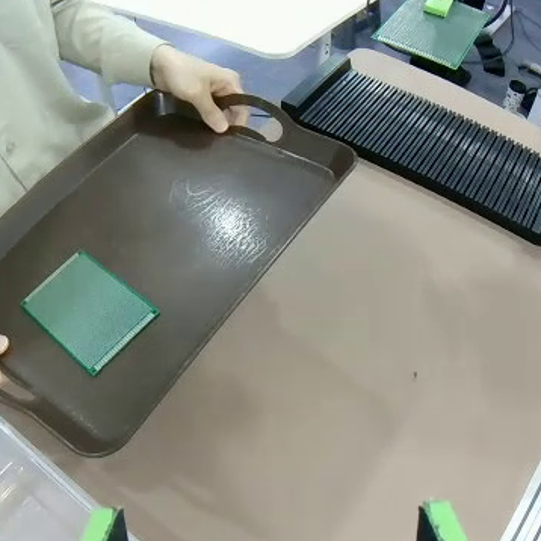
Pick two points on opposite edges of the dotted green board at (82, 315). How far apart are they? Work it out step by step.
Actual size ~ 8.7 cm
Edge pixels: (57, 341), (118, 280)
Size in pixels = sqrt((118 - 57)**2 + (341 - 280)**2) = 86 px
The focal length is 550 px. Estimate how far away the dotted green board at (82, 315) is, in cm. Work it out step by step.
Distance from the camera = focal length * actual size / size in pixels = 550 * 8.7 / 86 = 55.6 cm
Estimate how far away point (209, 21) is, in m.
0.990
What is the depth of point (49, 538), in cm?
54.8
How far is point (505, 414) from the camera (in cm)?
61.4
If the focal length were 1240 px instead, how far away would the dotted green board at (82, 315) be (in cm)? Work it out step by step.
Distance from the camera = focal length * actual size / size in pixels = 1240 * 8.7 / 86 = 125.4 cm
